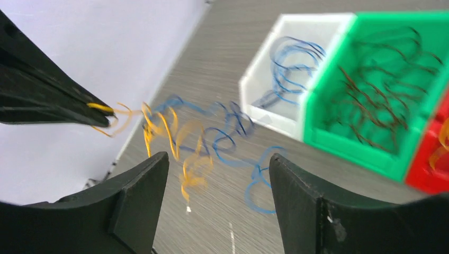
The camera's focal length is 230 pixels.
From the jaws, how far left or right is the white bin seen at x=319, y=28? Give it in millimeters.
Estimate: 153 mm right.

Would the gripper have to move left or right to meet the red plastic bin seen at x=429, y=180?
Right.

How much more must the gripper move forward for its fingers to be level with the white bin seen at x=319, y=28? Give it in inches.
10.2 in forward.

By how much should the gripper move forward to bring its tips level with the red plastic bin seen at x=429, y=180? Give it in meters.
Estimated 0.021 m.

